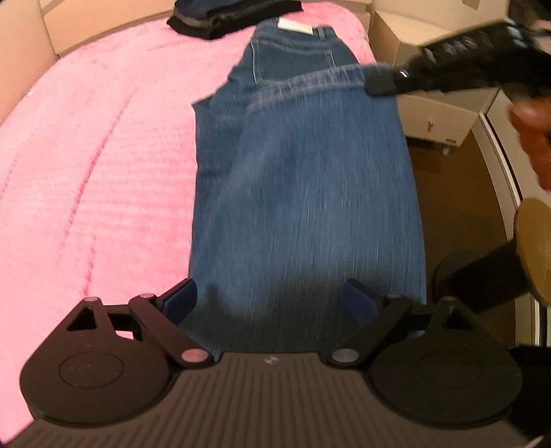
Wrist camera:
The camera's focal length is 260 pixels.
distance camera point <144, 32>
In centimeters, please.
roughly 57.5 centimeters
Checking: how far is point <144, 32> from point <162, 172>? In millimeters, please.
roughly 724 millimeters
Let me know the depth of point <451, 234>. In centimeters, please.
roughly 77.2 centimeters
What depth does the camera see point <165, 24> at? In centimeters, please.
roughly 57.6 centimeters
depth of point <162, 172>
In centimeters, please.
roughly 28.0 centimeters
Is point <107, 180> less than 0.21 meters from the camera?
nope
